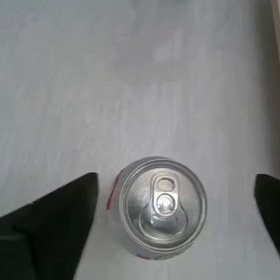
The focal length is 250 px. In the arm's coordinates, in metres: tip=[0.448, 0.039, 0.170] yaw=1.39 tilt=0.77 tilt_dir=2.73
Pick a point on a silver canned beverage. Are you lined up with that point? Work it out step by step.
Silver canned beverage: pixel (159, 204)
Where the gripper would land if lowered straight down: (157, 199)
Offset right in the image ≈ 0.002 m
Offset up in the image ≈ -0.003 m
Image right, in the arm's axes = (cos(yaw), sin(yaw)) = (cos(1.39), sin(1.39)) = (0.180, 0.984)
Image up, in the arm's axes = (-sin(yaw), cos(yaw)) = (-0.984, 0.180)
Move = offset right × image right + offset up × image up = 0.002 × (0.180, 0.984) + (-0.003) × (-0.984, 0.180) = (0.003, 0.001) m
Goal = tip + move = (0.448, 0.039) + (0.003, 0.001) = (0.451, 0.040) m
Distance to move = √(0.003² + 0.001²) = 0.003 m
Lined up (within 0.02 m)? 0.003 < 0.02, so yes
